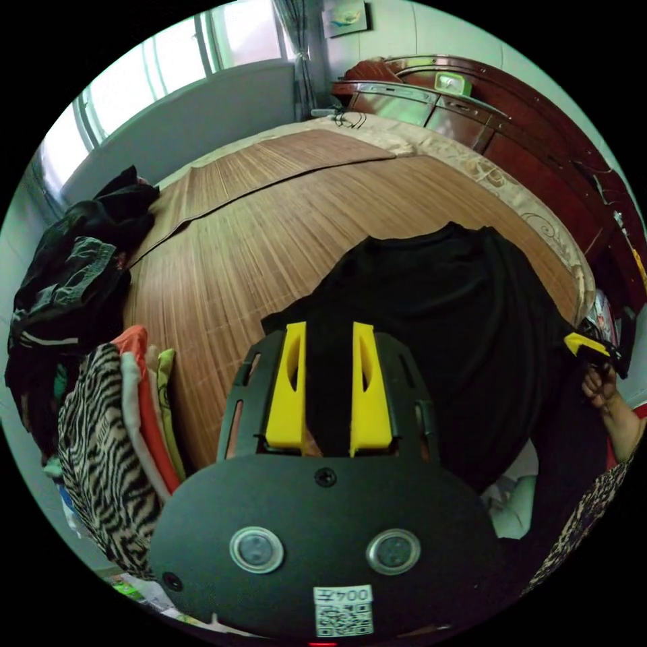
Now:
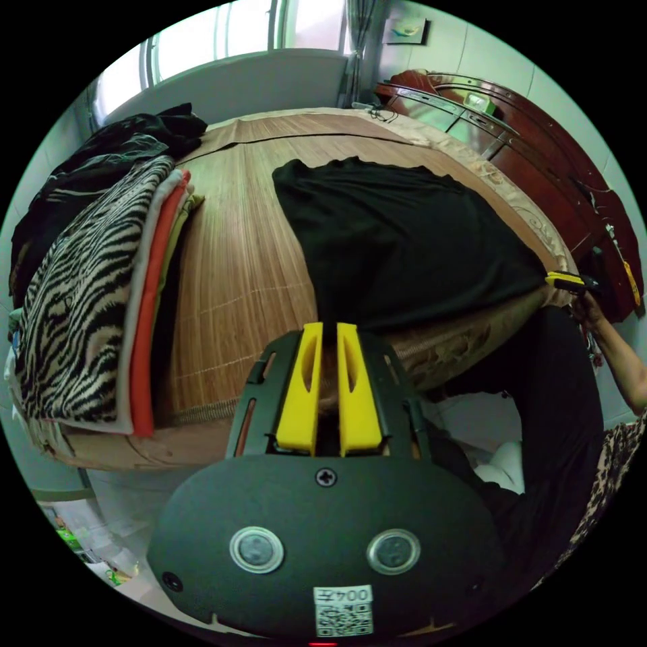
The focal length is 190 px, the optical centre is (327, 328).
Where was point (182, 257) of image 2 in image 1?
[193, 459]
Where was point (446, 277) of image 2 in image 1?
[469, 439]
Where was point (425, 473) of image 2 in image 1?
on the gripper
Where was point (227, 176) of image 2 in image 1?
[188, 303]
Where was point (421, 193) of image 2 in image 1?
[437, 275]
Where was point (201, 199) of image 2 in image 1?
[172, 359]
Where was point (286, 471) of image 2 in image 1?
on the gripper
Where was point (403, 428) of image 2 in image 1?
on the gripper
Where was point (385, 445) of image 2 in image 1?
on the gripper
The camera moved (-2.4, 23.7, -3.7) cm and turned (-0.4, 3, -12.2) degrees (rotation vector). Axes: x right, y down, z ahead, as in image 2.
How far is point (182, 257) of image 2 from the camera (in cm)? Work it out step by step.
Match in image 1: (193, 459)
Lens distortion: too large to triangulate
Depth by eye ≈ 21.5 cm
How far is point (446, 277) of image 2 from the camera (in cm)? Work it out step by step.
Match in image 1: (469, 439)
Lens distortion: too large to triangulate
Depth by eye ≈ 21.8 cm
